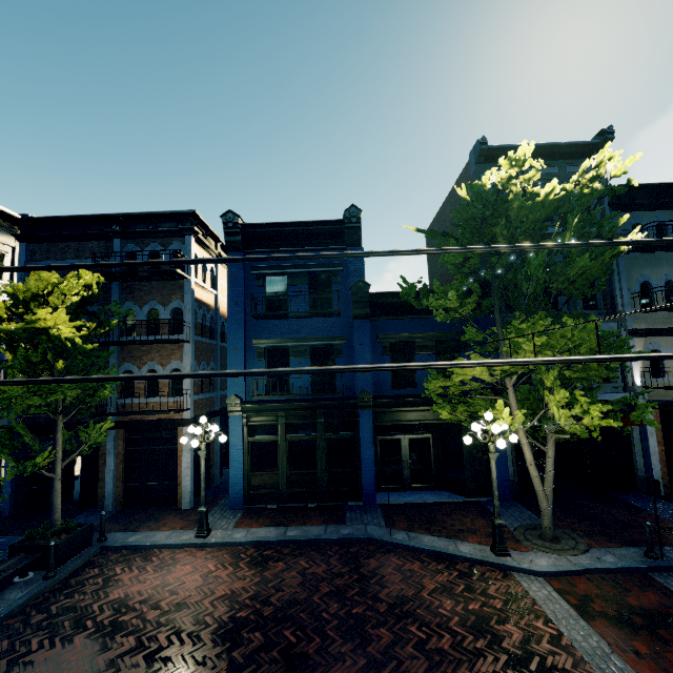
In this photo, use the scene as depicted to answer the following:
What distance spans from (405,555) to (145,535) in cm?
816

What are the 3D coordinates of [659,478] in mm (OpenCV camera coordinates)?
(12064, 5316, 12555)

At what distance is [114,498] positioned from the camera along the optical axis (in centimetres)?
1310

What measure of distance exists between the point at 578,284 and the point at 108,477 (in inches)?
702

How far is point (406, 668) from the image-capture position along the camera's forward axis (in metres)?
5.78

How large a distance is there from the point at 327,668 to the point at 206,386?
38.4ft

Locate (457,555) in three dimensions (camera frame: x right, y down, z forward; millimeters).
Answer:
(3232, 5834, 8953)

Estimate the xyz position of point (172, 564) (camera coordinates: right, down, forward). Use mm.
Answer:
(-4533, 6311, 9328)

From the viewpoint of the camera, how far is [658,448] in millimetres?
12820

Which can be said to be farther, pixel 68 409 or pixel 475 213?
pixel 68 409

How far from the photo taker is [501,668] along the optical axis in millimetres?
5707

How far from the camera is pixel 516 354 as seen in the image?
852 centimetres

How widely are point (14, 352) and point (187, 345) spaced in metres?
5.64

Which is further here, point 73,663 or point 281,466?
point 281,466

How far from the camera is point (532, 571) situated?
322 inches

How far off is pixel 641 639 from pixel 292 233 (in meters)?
14.3

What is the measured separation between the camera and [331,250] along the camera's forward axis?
14.0 m

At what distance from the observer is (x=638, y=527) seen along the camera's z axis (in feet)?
33.2

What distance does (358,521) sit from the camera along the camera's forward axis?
1124 centimetres

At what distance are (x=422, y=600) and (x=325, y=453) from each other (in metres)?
6.17

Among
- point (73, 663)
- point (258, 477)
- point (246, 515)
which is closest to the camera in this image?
point (73, 663)

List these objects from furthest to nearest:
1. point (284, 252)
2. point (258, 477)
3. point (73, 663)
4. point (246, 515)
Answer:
point (284, 252)
point (258, 477)
point (246, 515)
point (73, 663)

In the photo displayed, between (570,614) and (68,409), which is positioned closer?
(570,614)
